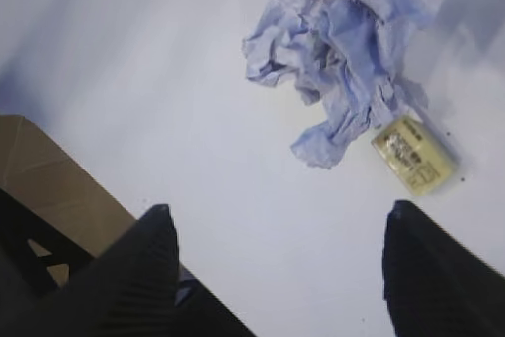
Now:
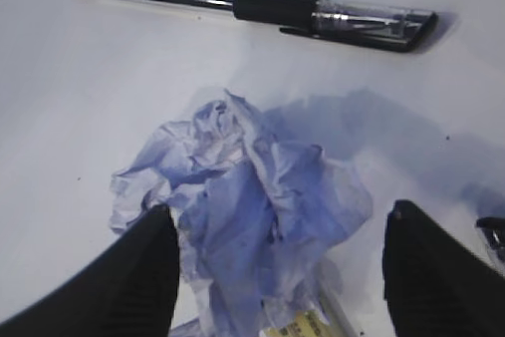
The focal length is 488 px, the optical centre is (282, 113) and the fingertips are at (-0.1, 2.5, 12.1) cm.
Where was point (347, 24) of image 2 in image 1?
out of view
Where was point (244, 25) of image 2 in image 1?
out of view
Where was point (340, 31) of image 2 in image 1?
out of view
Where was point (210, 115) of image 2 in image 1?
out of view
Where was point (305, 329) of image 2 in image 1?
[404, 131]
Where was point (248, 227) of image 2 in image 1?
[358, 26]
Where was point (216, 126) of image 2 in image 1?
out of view
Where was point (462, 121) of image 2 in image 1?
out of view
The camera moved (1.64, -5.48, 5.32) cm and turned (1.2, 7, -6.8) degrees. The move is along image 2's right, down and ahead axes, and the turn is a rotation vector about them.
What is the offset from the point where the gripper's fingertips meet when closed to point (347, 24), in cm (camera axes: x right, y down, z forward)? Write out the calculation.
Match in image 1: out of view, so can't triangulate
Depth by eye ≈ 15.6 cm
Right of the camera = (x - centre x) × depth / focal length = (347 - 282) × 15.6 / 488 = 2.1 cm
Down from the camera = (y - centre y) × depth / focal length = (24 - 113) × 15.6 / 488 = -2.8 cm
From the fingertips = (right, down, depth) - fingertips = (2.1, -2.8, 15.6) - (-0.1, 2.5, 12.1) = (2.2, -5.3, 3.5) cm
Is that point where the fingertips would close? no
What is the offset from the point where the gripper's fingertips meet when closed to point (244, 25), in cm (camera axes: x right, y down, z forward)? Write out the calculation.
Match in image 1: out of view, so can't triangulate
Depth by eye ≈ 18.2 cm
Right of the camera = (x - centre x) × depth / focal length = (244 - 282) × 18.2 / 488 = -1.4 cm
Down from the camera = (y - centre y) × depth / focal length = (25 - 113) × 18.2 / 488 = -3.3 cm
From the fingertips = (right, down, depth) - fingertips = (-1.4, -3.3, 18.2) - (-0.1, 2.5, 12.1) = (-1.3, -5.8, 6.1) cm
Is that point where the fingertips would close? no
